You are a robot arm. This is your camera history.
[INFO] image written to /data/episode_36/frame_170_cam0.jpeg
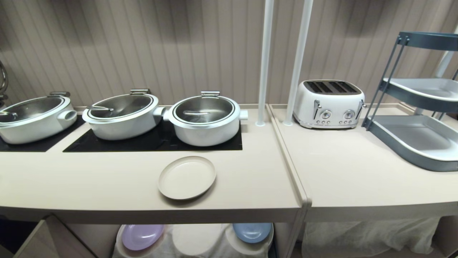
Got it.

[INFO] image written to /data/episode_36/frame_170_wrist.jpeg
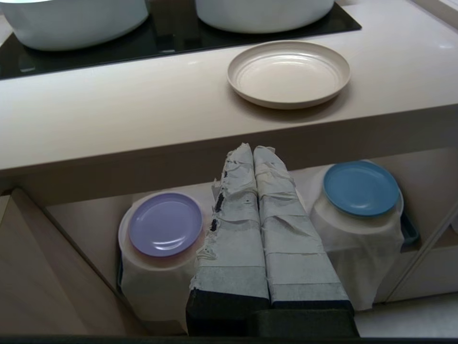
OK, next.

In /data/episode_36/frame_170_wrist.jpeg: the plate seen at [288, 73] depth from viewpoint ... 55.0 cm
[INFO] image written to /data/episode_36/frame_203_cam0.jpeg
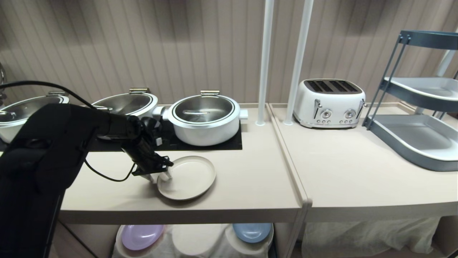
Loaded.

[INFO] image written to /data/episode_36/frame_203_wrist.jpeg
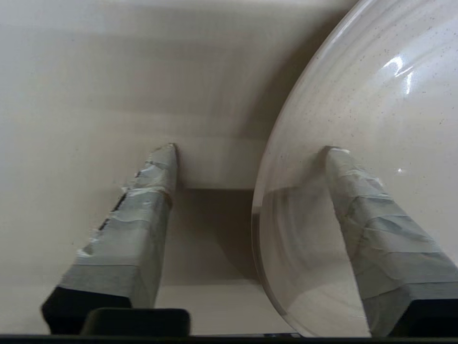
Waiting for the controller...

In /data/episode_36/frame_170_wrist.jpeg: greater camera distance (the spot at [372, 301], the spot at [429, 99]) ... the spot at [372, 301]
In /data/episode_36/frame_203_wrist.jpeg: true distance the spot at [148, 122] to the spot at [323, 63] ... 7.3 cm
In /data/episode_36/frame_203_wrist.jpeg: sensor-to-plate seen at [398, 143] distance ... 14.3 cm
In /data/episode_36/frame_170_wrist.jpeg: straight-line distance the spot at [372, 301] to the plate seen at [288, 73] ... 71.9 cm
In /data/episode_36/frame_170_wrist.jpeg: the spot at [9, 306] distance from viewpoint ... 39.3 cm
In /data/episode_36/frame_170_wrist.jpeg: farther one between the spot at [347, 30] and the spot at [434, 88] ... the spot at [347, 30]
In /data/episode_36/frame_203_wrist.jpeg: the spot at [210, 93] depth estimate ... 12.2 cm
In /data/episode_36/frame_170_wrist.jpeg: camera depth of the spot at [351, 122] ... 45.9 cm
